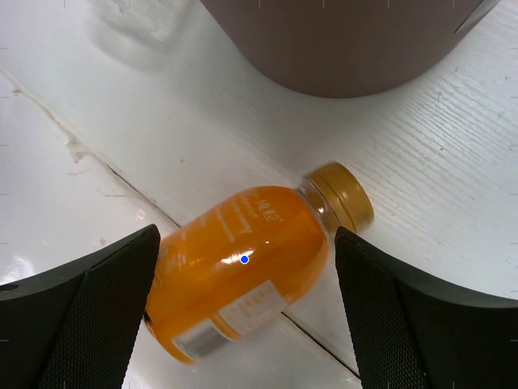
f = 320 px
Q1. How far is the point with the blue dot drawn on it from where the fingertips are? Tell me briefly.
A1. 24 mm, roughly.

